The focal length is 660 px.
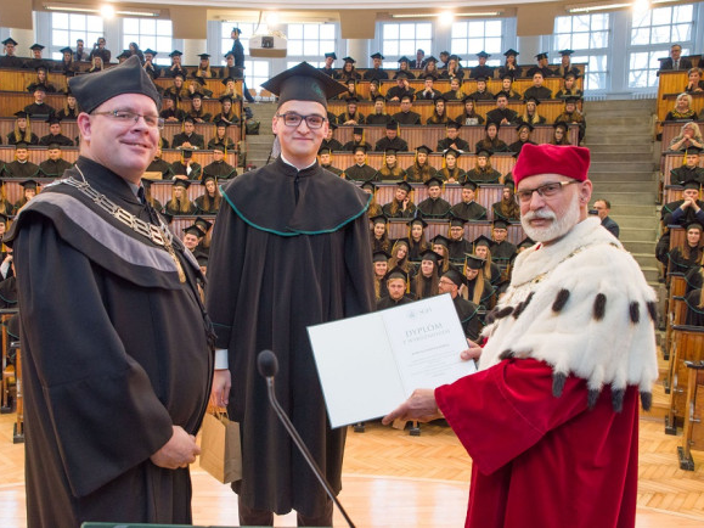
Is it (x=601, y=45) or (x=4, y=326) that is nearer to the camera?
(x=4, y=326)

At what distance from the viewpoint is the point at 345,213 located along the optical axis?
2.49m

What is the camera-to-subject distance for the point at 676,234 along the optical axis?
8.24 m

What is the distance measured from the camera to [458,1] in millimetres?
15743

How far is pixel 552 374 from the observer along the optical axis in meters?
1.65

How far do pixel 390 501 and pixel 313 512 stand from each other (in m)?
1.67

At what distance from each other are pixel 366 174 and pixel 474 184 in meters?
1.87

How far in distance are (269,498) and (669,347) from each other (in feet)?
19.9

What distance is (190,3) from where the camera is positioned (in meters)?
16.0

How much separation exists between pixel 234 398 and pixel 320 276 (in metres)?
0.56

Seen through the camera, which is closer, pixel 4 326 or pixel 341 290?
pixel 341 290

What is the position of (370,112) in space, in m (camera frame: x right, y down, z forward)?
(0.38, -3.21, 13.99)

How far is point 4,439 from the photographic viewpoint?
206 inches

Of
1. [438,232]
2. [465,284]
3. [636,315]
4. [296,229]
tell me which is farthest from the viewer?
[438,232]

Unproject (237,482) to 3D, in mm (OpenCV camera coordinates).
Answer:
(-440, 839, 2524)

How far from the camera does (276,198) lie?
97.9 inches

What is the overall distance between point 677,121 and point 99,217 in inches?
455

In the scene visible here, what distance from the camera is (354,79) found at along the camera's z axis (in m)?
14.8

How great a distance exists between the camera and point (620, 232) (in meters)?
10.4

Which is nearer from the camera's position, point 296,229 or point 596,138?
point 296,229

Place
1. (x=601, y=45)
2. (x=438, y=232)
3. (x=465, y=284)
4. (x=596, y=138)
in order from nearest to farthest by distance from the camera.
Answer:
(x=465, y=284) < (x=438, y=232) < (x=596, y=138) < (x=601, y=45)

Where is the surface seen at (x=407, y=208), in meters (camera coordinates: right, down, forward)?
(0.85, -0.84, 10.00)

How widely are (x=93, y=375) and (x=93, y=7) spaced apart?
16790 millimetres
